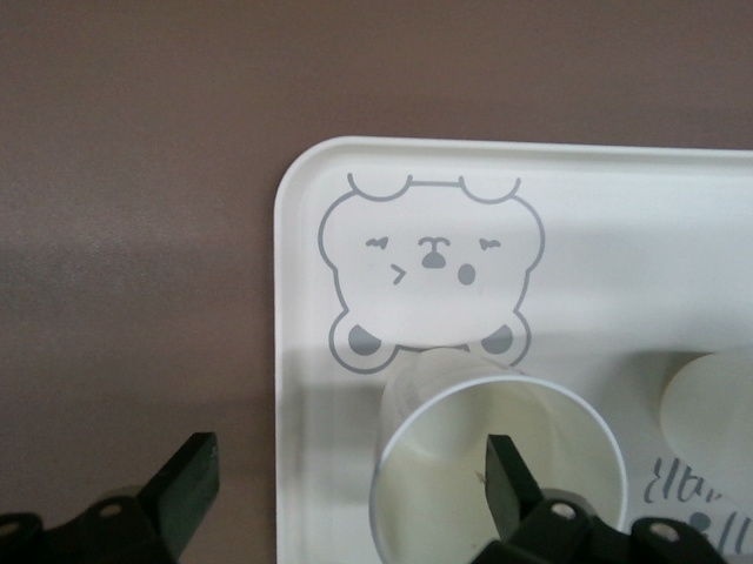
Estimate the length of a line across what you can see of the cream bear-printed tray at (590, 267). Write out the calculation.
Actual size: about 21.2 cm
Edges: (275, 350), (717, 350)
Apparent size = 717 - 275 = 442 px
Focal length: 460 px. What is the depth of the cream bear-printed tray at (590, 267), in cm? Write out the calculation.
Depth = focal length * actual size / apparent size = 460 * 21.2 / 442 = 22.1 cm
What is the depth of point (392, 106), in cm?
20.4
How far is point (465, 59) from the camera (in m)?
0.204
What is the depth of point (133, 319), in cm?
20.3
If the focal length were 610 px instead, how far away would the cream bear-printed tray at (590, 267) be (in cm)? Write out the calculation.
Depth = focal length * actual size / apparent size = 610 * 21.2 / 442 = 29.3 cm
